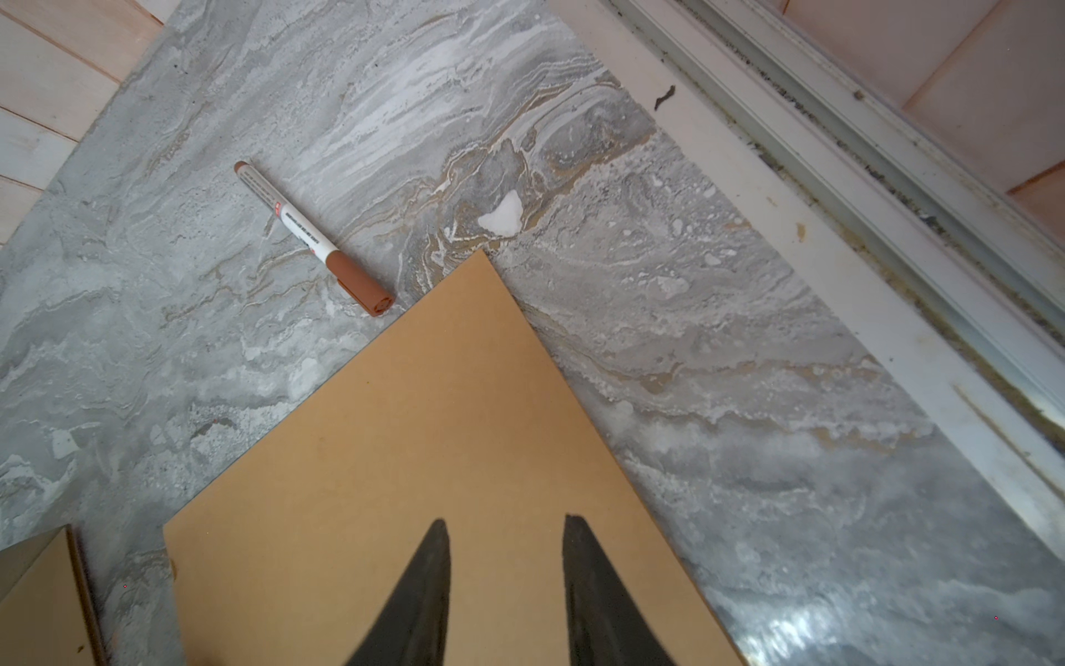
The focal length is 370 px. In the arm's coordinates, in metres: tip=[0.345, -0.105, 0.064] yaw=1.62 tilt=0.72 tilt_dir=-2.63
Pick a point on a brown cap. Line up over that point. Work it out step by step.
Brown cap: at (362, 284)
Where the gripper would land: (561, 492)
Error right in the picture ≈ -0.097 m
Error up in the picture ≈ 0.083 m
Picture right, in the arm's axes = (cos(yaw), sin(yaw)) = (cos(1.62), sin(1.62)) = (-0.049, 0.999)
Picture up, in the arm's axes = (-sin(yaw), cos(yaw)) = (-0.999, -0.049)
Move = error right · picture right + error up · picture up = -0.097 · (-0.049, 0.999) + 0.083 · (-0.999, -0.049) = (-0.078, -0.101) m
New position = tip + move = (0.345, -0.105) + (-0.078, -0.101) = (0.267, -0.206) m
Length of the move = √((-0.078)² + (-0.101)²) = 0.128 m
Already lined up (within 0.02 m)? 0.128 ≥ 0.02, so no
